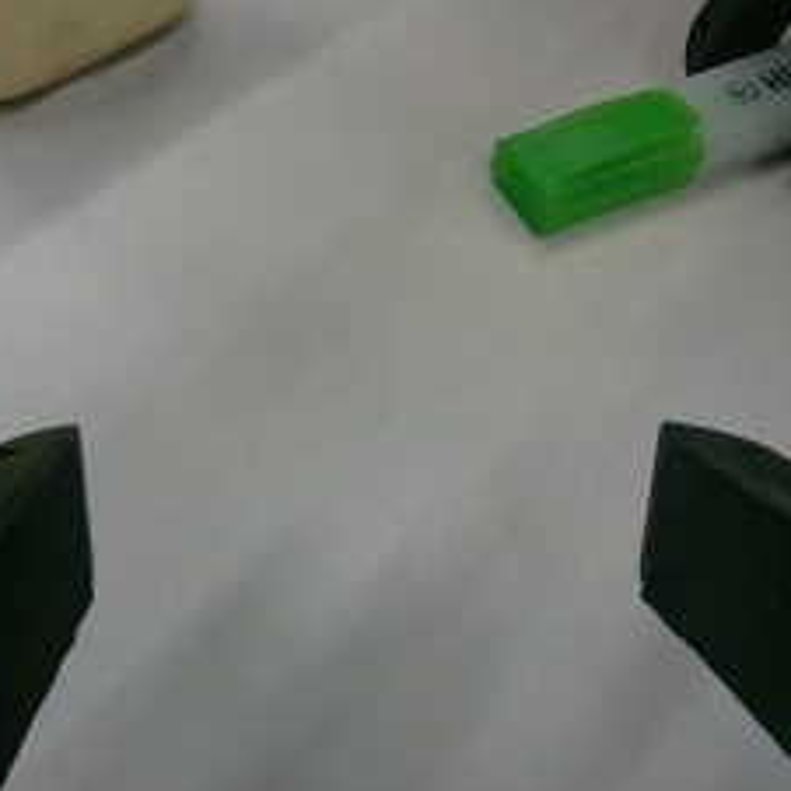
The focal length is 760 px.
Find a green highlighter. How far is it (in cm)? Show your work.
Pixel: (649, 141)
Edges: (694, 77), (725, 167)
Apparent span = √((725 - 694)² + (167 - 77)²) = 95 px
Real span ≈ 2.3 cm
Distance = focal length × real span / apparent span = 760 × 2.3 / 95 = 18.4 cm
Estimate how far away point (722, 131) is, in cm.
17.5
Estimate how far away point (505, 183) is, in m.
0.181
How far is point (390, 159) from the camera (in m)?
0.192
